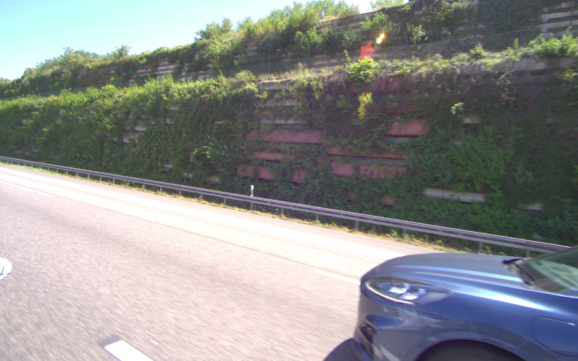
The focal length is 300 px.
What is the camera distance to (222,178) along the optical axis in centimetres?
2084

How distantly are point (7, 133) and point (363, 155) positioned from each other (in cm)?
5444

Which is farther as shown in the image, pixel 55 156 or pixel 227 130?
pixel 55 156

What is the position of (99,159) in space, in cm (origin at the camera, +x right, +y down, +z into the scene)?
(-1939, -282, 3014)

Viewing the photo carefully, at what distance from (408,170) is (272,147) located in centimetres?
873

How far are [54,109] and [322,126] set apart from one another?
38063mm

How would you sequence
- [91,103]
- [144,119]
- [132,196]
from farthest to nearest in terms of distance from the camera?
[91,103] → [144,119] → [132,196]

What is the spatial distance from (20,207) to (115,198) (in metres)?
5.49

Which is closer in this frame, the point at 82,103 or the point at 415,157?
the point at 415,157

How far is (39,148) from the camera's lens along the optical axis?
3744 cm

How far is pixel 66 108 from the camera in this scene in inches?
1414

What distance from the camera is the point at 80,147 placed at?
33154mm

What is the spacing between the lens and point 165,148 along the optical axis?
81.9 feet

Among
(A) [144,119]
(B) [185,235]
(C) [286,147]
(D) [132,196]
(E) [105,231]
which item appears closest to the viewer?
(E) [105,231]

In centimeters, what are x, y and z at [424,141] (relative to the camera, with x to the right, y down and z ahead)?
(669, -228, 1481)

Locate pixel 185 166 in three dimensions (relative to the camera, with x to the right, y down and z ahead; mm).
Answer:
(-8357, -1702, 23707)

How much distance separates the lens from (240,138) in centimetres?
2137

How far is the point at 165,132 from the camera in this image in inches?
1008

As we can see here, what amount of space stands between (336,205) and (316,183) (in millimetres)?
1657

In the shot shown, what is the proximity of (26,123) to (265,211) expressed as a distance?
43905 millimetres

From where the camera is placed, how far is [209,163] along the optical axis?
22.4 m

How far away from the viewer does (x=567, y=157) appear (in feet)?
39.4

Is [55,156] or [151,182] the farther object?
[55,156]
